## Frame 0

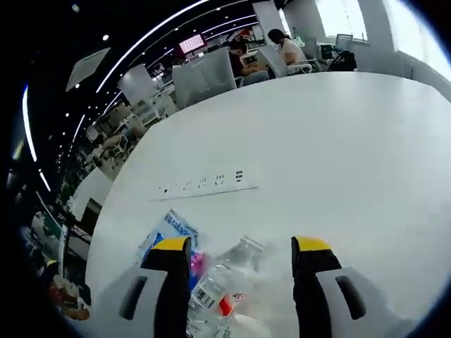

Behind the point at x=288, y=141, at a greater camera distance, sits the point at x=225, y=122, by 17 centimeters.
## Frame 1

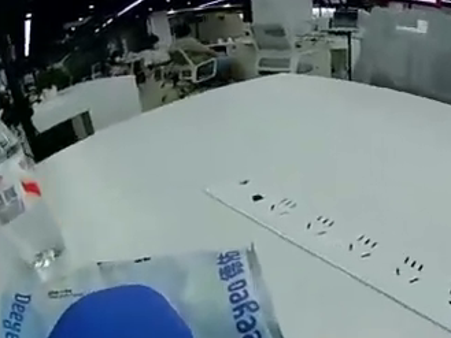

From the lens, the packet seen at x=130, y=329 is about 16 centimeters away.
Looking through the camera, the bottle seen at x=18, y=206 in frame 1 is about 21 centimeters away.
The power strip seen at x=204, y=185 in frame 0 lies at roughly 33 centimeters from the camera.
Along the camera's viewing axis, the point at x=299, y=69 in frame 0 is 145 centimeters out.
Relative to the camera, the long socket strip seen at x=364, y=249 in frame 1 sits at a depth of 21 centimeters.
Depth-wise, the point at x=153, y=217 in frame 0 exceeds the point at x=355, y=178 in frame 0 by 12 centimeters.
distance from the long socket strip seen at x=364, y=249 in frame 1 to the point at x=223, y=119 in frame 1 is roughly 40 centimeters
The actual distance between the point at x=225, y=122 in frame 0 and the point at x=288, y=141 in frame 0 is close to 25 centimeters.
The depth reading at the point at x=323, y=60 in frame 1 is 311 centimeters.
